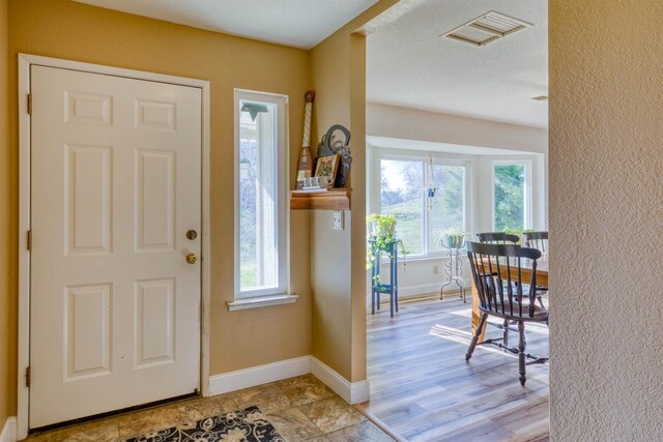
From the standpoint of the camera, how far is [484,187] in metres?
5.96

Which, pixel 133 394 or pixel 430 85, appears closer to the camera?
pixel 133 394

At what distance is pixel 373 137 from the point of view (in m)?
4.36

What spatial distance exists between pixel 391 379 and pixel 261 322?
976mm

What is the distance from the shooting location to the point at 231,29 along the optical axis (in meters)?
2.55

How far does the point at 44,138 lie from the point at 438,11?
2.27 m

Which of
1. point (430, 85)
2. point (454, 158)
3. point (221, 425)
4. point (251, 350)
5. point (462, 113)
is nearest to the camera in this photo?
point (221, 425)

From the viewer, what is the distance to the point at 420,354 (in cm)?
327

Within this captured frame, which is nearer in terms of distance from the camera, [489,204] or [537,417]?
[537,417]

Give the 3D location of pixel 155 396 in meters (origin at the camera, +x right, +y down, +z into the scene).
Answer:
(-1.05, 1.06, 2.43)

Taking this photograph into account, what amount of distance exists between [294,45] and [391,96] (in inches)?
58.9

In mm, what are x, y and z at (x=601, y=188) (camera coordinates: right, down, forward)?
(803, -96, 1203)

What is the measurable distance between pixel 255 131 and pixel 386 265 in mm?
2963

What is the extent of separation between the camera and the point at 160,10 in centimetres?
232

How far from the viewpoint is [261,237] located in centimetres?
279

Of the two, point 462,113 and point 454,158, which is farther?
point 454,158

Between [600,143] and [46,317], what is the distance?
8.61 feet

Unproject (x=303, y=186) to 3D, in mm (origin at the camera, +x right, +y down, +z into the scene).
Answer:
(-192, -230, 2723)

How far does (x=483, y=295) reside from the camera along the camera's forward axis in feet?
9.73

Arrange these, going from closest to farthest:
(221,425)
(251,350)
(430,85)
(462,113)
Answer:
(221,425) → (251,350) → (430,85) → (462,113)

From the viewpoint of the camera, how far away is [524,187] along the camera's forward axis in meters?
6.05

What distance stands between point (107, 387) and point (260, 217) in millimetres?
1340

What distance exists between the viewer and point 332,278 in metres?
2.66
